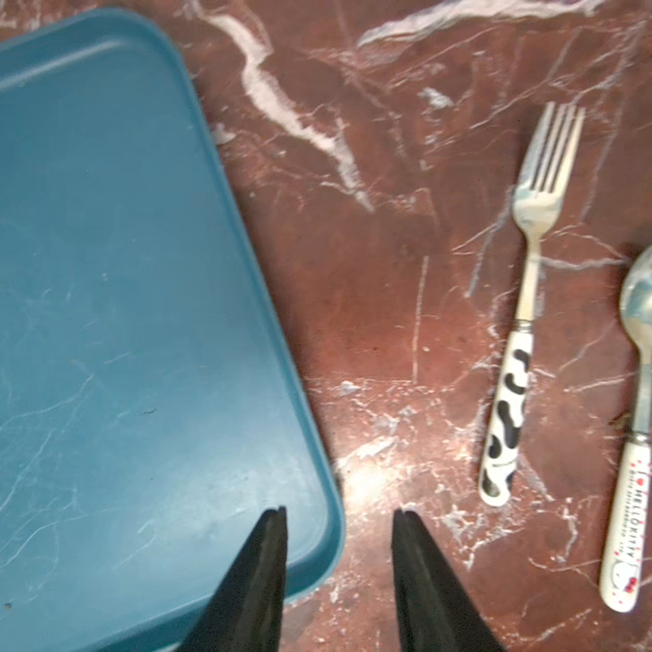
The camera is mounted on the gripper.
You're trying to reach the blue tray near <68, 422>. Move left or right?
left

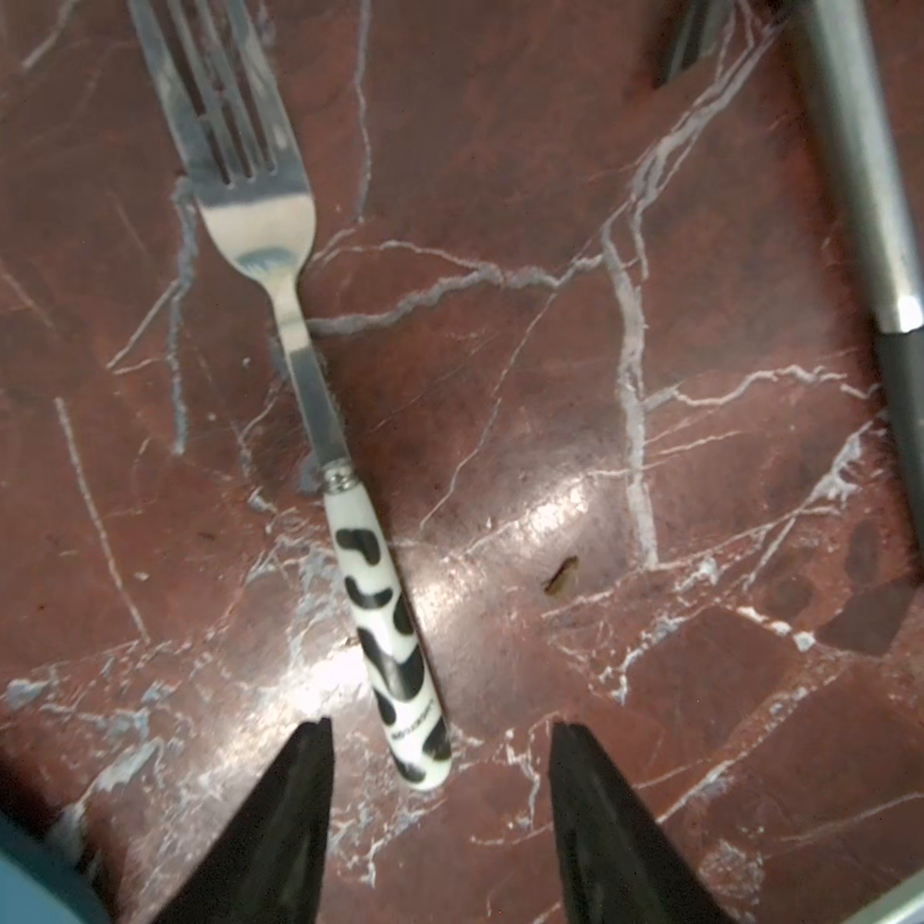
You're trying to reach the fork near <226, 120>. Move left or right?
left

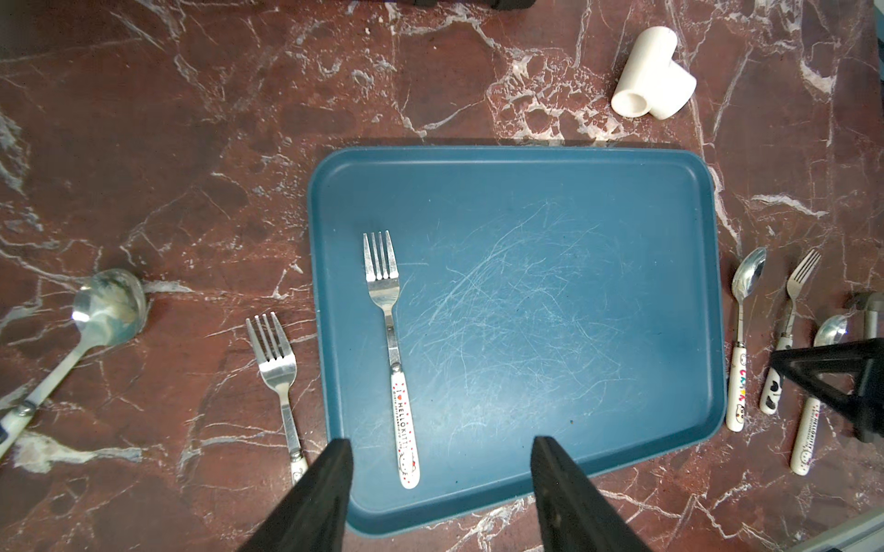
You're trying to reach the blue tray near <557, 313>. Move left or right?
right

